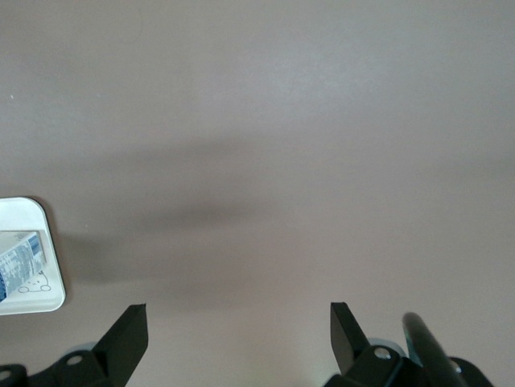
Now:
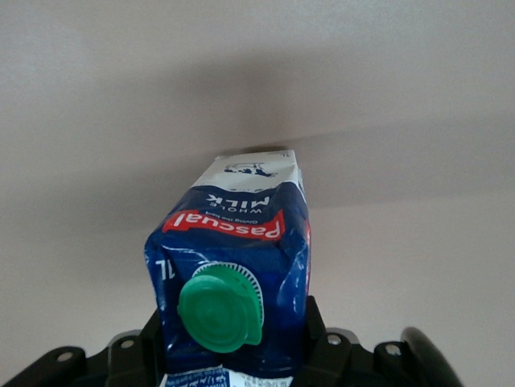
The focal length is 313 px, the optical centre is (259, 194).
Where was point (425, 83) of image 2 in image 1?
[392, 151]
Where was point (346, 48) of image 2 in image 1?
[352, 132]
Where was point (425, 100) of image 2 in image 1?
[393, 160]
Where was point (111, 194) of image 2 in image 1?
[199, 215]
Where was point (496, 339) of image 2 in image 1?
[448, 316]
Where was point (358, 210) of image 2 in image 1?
[358, 224]
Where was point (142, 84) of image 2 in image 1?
[235, 146]
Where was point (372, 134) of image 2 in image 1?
[366, 177]
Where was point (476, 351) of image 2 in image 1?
[437, 327]
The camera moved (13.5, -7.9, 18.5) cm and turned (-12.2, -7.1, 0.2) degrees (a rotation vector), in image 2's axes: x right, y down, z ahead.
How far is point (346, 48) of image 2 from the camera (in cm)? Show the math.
Same point in image 1: (352, 132)
Lens distortion: small
With the camera's turn undone = (352, 132) rotated by (12.2, 7.1, -0.2) degrees = (404, 53)
Parallax in x = 404 - 346 = 58 px
Pixels from centre = 404 - 259 = 145 px
Depth = (focal length · move right - pixels from centre · move ahead) / parallax = (313 · 13.5 - 145 · 18.5) / 58 = (4225.5 - 2682.5) / 58 = 1543 / 58 = 26.6 cm
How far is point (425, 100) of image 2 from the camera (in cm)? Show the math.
Same point in image 1: (393, 160)
Lens distortion: small
With the camera's turn undone = (393, 160) rotated by (12.2, 7.1, -0.2) degrees = (450, 84)
Parallax in x = 450 - 425 = 25 px
Pixels from centre = 450 - 259 = 191 px
Depth = (focal length · move right - pixels from centre · move ahead) / parallax = (313 · 13.5 - 191 · 18.5) / 25 = (4225.5 - 3533.5) / 25 = 692 / 25 = 27.7 cm
